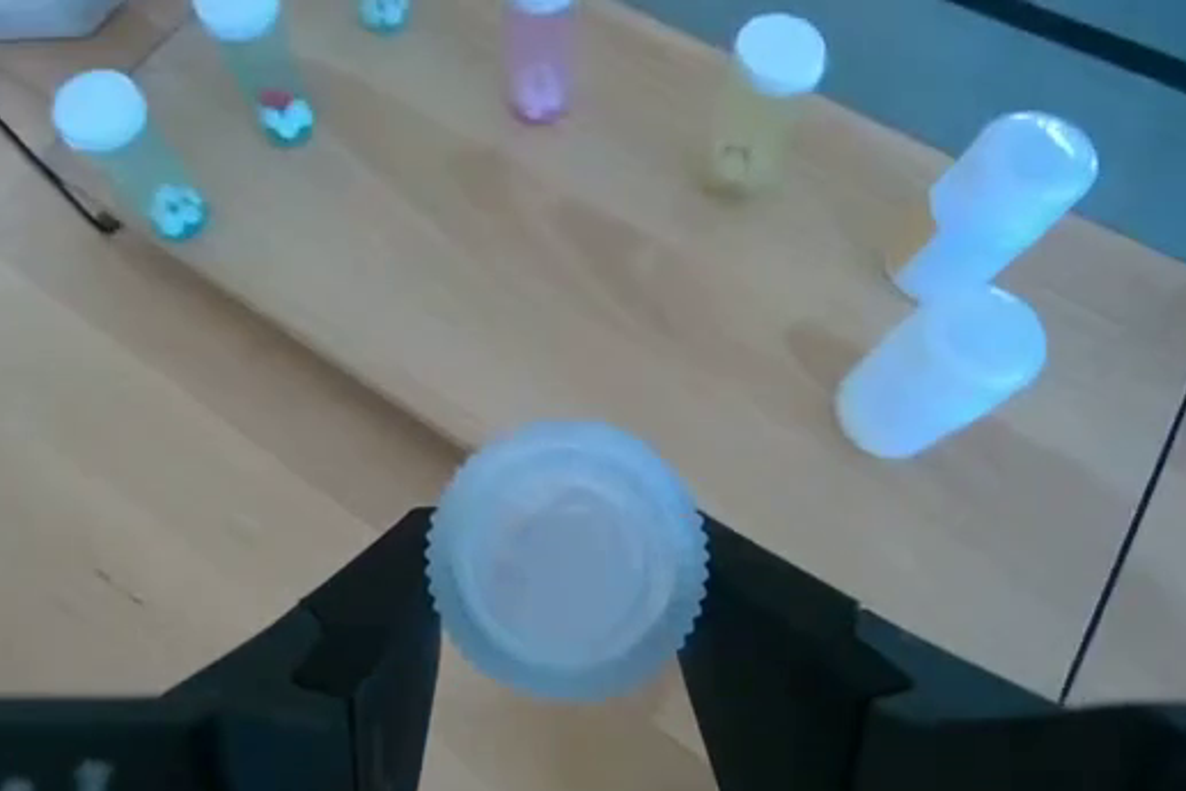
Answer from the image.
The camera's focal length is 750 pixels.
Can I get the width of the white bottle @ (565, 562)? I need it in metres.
0.032 m
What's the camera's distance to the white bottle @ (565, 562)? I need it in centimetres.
8.1 cm
